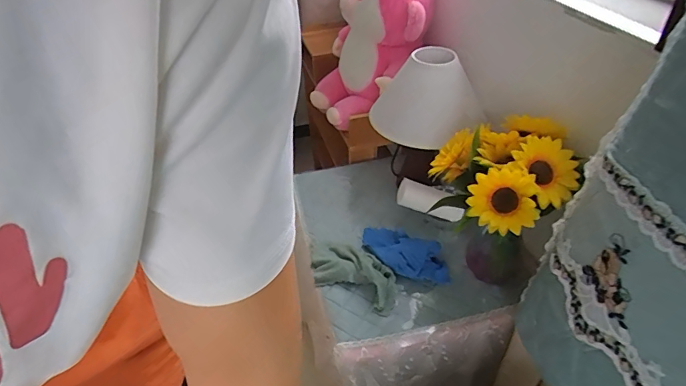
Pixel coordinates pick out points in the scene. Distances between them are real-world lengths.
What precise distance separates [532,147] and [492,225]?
5.08 inches

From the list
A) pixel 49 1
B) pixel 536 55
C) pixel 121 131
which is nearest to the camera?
pixel 49 1

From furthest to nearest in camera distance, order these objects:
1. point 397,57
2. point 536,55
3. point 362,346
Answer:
point 397,57, point 536,55, point 362,346

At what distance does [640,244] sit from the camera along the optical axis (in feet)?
1.348

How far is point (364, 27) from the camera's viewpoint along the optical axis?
0.903m

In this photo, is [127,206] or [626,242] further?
[626,242]

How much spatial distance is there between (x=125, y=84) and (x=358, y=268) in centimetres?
64.6

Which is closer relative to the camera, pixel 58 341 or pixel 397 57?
pixel 58 341

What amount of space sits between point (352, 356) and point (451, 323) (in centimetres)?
17.3

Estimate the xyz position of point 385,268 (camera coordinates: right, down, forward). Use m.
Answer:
(0.074, 0.132, 0.753)

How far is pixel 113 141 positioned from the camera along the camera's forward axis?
0.466 ft

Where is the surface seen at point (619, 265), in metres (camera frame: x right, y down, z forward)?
(0.276, 0.072, 0.433)

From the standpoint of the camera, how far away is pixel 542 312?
0.569 m

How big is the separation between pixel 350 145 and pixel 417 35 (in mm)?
283

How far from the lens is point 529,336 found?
0.600 meters

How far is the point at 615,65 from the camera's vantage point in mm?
583

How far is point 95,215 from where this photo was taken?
0.499 ft

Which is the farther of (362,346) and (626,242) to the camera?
(362,346)

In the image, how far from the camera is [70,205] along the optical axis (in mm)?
145

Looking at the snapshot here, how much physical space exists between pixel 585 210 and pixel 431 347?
0.322 meters

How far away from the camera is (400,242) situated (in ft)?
2.626

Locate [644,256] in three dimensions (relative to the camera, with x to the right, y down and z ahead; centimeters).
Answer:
(28.3, 5.9, 40.8)

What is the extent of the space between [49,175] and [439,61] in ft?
2.302
